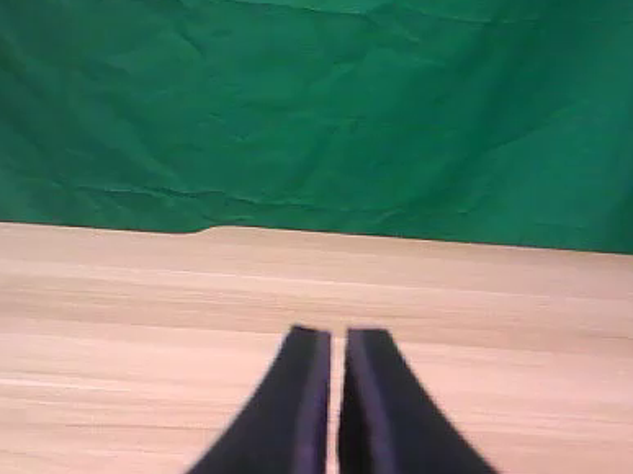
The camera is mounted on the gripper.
**Question:** Is it more than 100 cm from the camera to the spot at column 177, row 380? Format: JSON
**Answer:** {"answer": false}

**Question:** What's the z-distance of the spot at column 267, row 108 from the camera, in cm? Format: JSON
**Answer:** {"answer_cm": 96.2}

**Question:** Which is nearer to us in this shot, the spot at column 287, row 208 or the spot at column 123, row 263? Format: JSON
**Answer:** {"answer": "spot at column 123, row 263"}

**Question:** How far away from the viewer does the spot at column 319, row 424 sit, in cm? Format: JSON
**Answer:** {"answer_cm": 9.2}

**Question:** distance from camera to the spot at column 239, row 160, in cm? Format: JSON
**Answer:** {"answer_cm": 98.8}

**Question:** How far back from the lens is the spot at column 571, row 213, in cm? Format: JSON
**Answer:** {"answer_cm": 98.2}

